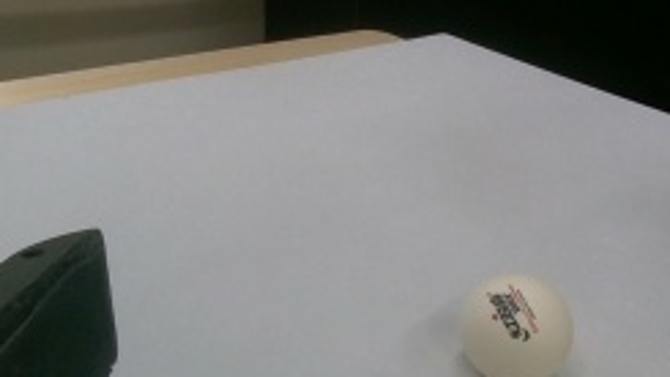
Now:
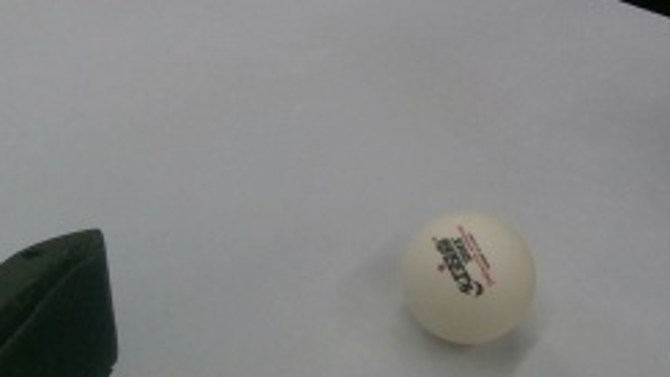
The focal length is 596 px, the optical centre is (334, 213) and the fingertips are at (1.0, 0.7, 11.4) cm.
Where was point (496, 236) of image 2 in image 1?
[541, 295]
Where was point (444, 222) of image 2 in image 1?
[495, 282]
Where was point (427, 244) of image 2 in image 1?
[482, 299]
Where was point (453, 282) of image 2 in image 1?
[505, 329]
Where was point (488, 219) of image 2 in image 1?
[534, 281]
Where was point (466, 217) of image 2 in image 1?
[514, 278]
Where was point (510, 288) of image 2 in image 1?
[552, 337]
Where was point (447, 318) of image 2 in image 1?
[498, 361]
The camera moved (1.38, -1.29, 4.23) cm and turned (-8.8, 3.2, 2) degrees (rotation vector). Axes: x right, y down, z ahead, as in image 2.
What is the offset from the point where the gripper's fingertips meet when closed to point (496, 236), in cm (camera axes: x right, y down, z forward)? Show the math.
Same point in image 1: (541, 295)
Lens distortion: small
Without the rotation = (541, 295) rotated by (8.8, -3.2, -2) degrees = (504, 196)
Shift in y = 196 - 236 = -40 px
Pixels from centre = 196 - 213 = -17 px
Depth = (focal length · move down - pixels from centre · move ahead) / shift = (596 · (-1.29) - (-17) · 4.23) / (-40) = (-768.84 - (-71.91)) / (-40) = -696.93 / (-40) = 17.4 cm
Right of the camera = (x - centre x) · depth / focal length = (496 - 334) · 17.4 / 596 = 4.7 cm
Down from the camera = (y - centre y) · depth / focal length = (236 - 213) · 17.4 / 596 = 0.7 cm
From the fingertips = (right, down, depth) - fingertips = (4.7, 0.7, 17.4) - (1.0, 0.7, 11.4) = (3.7, 0.0, 6.0) cm
Between the fingers? no
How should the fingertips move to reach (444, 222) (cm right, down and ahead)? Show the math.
Same point in image 1: (495, 282)
Lens distortion: small
Without the rotation = (495, 282) rotated by (8.8, -3.2, -2) degrees = (460, 185)
Shift in y = 185 - 222 = -37 px
Pixels from centre = 185 - 213 = -28 px
Depth = (focal length · move down - pixels from centre · move ahead) / shift = (596 · (-1.29) - (-28) · 4.23) / (-37) = (-768.84 - (-118.44)) / (-37) = -650.4 / (-37) = 17.6 cm
Right of the camera = (x - centre x) · depth / focal length = (444 - 334) · 17.6 / 596 = 3.2 cm
Down from the camera = (y - centre y) · depth / focal length = (222 - 213) · 17.6 / 596 = 0.3 cm
From the fingertips = (right, down, depth) - fingertips = (3.2, 0.3, 17.6) - (1.0, 0.7, 11.4) = (2.2, -0.4, 6.2) cm
Between the fingers? no
